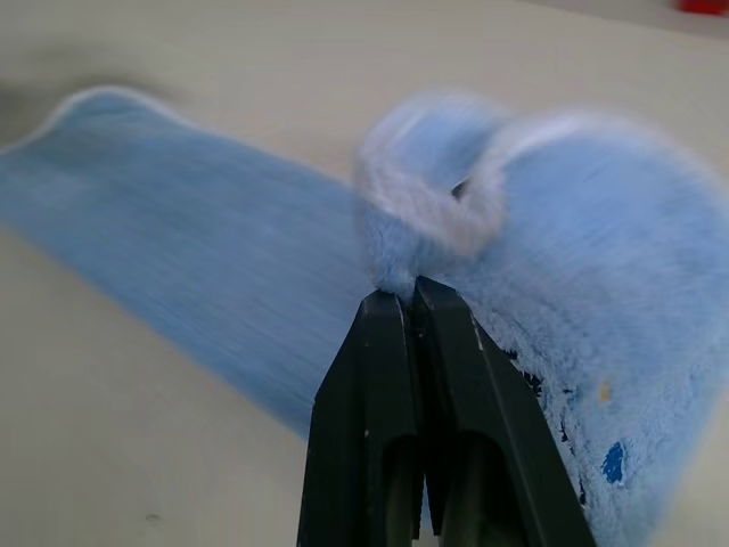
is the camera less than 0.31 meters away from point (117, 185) Yes
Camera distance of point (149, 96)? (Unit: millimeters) Close to 321 millimeters.
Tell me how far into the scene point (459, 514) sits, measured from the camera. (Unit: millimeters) Roughly 62 millimeters.
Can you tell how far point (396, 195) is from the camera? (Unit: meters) Point (396, 195) sits about 0.093 meters away.
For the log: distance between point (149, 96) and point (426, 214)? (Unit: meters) Just about 0.304 meters.
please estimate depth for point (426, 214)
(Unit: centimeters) It's 9.3 centimeters away.
